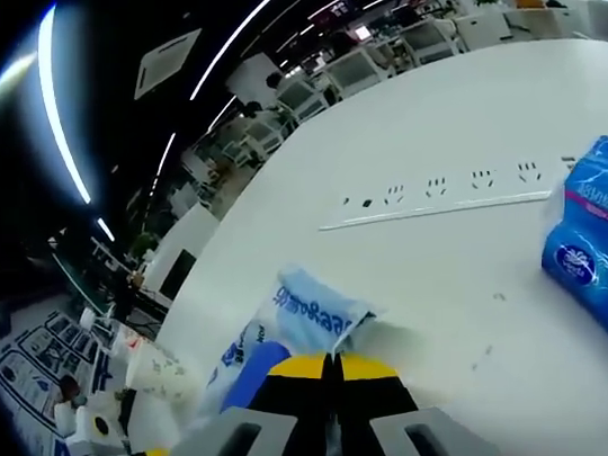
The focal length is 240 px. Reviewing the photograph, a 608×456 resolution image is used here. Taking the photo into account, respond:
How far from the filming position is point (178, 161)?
4804 millimetres

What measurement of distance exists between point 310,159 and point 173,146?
542.8cm

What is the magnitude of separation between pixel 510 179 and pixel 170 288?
2099mm

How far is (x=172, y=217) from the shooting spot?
15.103 ft

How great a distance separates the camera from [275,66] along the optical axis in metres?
4.106

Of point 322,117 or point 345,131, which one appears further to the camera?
point 322,117

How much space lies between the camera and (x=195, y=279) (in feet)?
1.622

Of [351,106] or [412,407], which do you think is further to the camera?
[351,106]

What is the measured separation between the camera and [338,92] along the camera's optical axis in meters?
2.219

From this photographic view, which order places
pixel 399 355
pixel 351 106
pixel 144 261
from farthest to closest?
pixel 144 261, pixel 351 106, pixel 399 355

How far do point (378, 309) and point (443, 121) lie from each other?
257 mm

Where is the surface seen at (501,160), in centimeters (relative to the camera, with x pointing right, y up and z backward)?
(17.0, 6.5, -15.0)

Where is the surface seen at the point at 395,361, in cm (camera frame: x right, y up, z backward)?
(5.3, -7.9, -11.7)

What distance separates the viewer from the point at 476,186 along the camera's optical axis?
6.12 inches

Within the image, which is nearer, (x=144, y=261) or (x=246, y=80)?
(x=144, y=261)

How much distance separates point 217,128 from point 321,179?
532.6 centimetres

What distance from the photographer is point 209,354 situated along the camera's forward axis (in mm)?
259

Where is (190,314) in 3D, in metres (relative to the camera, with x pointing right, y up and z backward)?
(-0.214, -0.155, -0.386)

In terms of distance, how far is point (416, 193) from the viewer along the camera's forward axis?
201mm

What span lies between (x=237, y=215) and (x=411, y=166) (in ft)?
1.427

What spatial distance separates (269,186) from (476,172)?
1.442 feet

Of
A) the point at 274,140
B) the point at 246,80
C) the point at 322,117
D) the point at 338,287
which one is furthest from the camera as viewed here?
the point at 246,80

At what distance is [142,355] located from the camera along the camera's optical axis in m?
0.205
